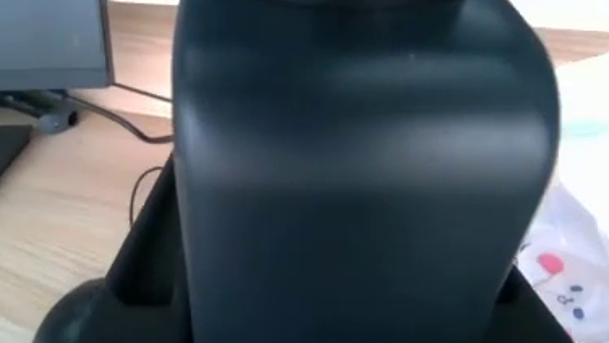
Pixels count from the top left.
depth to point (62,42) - 39.4 centimeters
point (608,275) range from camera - 34.8 centimeters
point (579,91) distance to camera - 27.3 centimeters
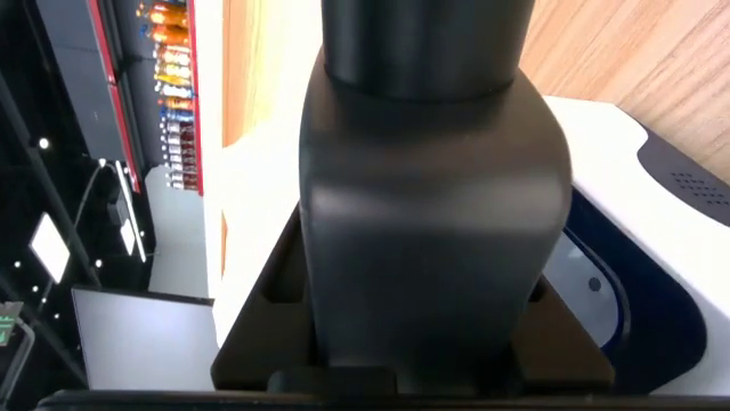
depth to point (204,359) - 71.9 centimeters
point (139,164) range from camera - 246.9 centimeters
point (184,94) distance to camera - 217.3 centimeters
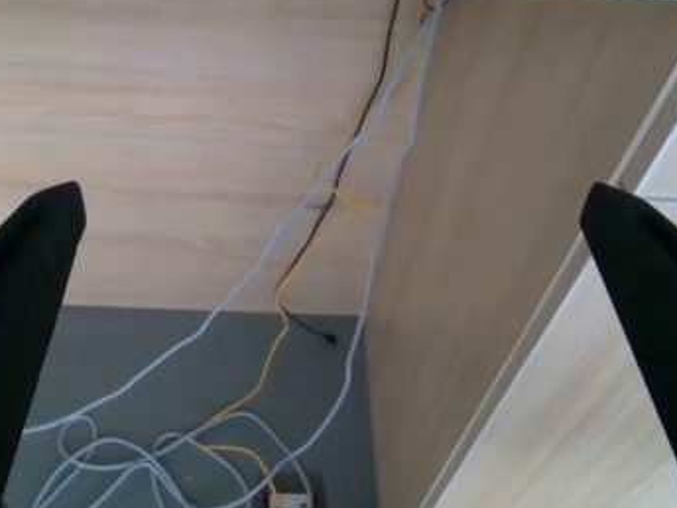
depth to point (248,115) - 98.7 centimeters
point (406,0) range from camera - 85.4 centimeters
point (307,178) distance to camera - 108.6 centimeters
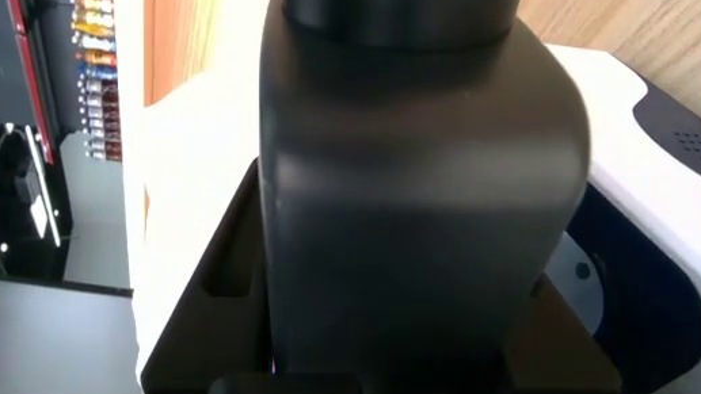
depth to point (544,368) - 7.4 centimeters
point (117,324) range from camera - 64.7 centimeters
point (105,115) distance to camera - 231.0 centimeters
